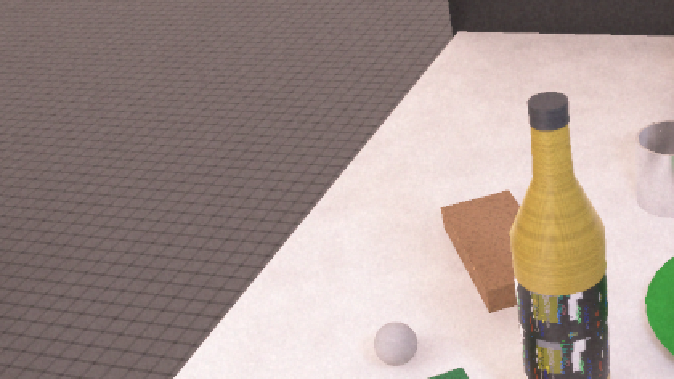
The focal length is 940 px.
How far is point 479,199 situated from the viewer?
109.1 cm

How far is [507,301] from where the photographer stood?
3.121ft

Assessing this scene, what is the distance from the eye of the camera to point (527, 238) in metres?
0.71

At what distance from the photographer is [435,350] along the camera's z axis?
0.92 m

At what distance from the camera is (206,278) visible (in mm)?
2315
